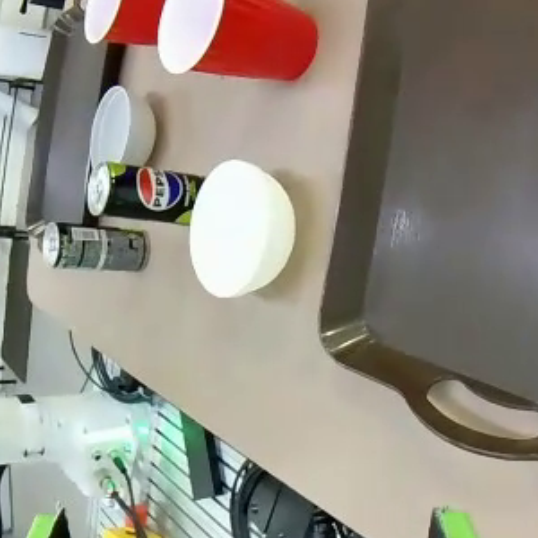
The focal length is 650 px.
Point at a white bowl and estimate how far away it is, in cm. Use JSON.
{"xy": [242, 226], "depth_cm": 50.5}
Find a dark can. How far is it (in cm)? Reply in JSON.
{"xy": [119, 190], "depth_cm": 57.4}
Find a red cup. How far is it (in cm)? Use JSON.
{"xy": [226, 26], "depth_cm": 43.9}
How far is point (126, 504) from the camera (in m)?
1.02
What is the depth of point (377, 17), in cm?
41.3
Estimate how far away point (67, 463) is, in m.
1.04
